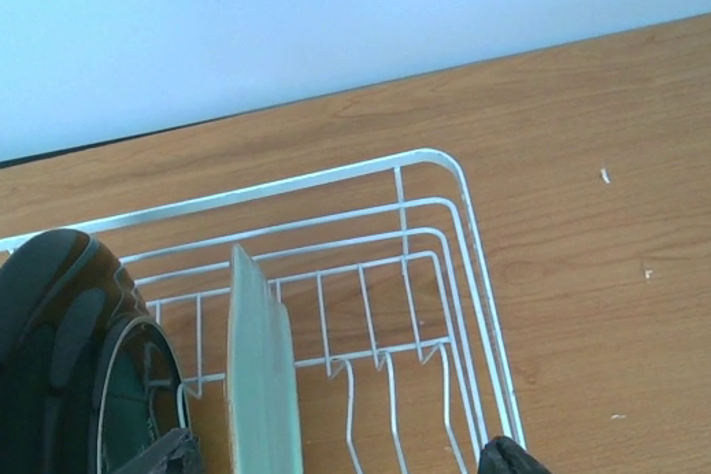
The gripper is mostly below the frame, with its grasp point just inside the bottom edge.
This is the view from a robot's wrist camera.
Given the plate near x=65, y=385 and the rack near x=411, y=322, the closer one to the gripper is the plate.
